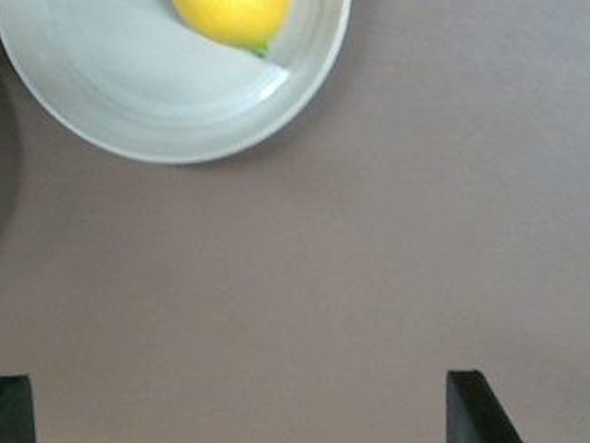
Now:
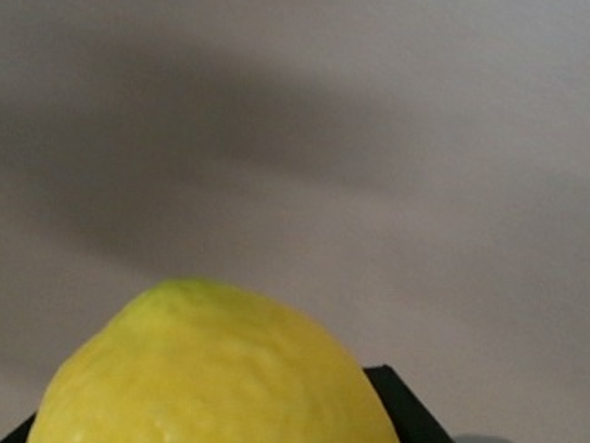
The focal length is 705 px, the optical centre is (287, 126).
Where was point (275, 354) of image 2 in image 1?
moved
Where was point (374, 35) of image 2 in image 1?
out of view
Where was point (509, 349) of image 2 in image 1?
out of view
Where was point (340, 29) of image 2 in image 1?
out of view
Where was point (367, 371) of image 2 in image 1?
on the gripper
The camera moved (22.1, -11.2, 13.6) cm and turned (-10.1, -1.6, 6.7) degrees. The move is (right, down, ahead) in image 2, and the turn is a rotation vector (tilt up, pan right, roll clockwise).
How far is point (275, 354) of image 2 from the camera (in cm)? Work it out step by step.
In image 1: it moved, so can't triangulate
Depth by eye ≈ 10.5 cm
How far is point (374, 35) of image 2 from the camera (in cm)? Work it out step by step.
In image 1: out of view, so can't triangulate
Depth by eye ≈ 22.7 cm
